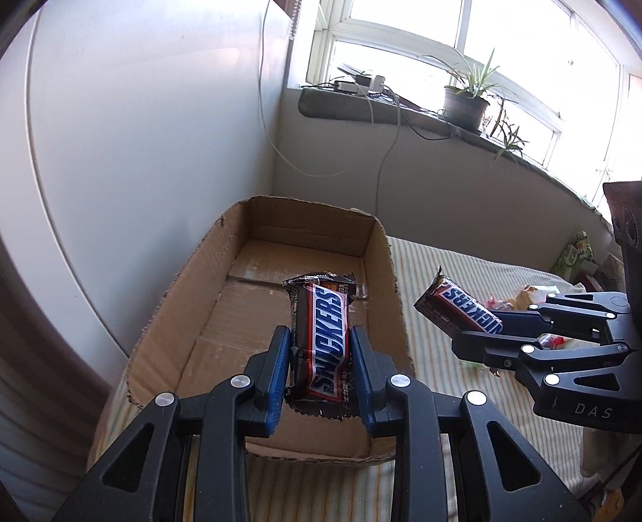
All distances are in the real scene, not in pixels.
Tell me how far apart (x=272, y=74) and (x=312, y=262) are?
43.5cm

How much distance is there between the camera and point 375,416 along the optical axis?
0.219 feet

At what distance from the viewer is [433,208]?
2.252 ft

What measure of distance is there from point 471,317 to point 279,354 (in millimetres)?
110

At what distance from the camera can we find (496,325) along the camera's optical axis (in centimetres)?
12.6

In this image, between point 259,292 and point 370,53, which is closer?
point 259,292

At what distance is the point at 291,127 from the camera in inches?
23.78

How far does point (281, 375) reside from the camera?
0.09 metres

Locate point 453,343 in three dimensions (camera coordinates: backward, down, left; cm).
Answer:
(-13.0, 4.8, -7.8)

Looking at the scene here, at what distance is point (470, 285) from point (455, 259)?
0.06 m

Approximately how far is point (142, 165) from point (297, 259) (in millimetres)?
203

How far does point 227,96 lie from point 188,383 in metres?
0.36

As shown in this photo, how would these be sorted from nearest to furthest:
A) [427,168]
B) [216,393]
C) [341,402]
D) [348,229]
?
1. [216,393]
2. [341,402]
3. [348,229]
4. [427,168]

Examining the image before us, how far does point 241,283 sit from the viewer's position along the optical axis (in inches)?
10.24

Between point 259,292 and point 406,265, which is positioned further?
point 406,265

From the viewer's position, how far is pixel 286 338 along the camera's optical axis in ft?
0.35

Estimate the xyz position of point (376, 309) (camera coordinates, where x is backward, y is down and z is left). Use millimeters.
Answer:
(-237, 46, -53)

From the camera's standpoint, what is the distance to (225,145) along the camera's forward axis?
0.34 metres

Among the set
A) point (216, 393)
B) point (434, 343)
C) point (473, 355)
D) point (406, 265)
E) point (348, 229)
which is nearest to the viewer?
point (216, 393)

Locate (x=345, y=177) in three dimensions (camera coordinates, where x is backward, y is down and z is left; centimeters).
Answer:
(-66.9, -22.7, -6.5)

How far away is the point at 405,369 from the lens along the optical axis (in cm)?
14.9

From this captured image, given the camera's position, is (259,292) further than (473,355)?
Yes

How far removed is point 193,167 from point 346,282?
251 millimetres
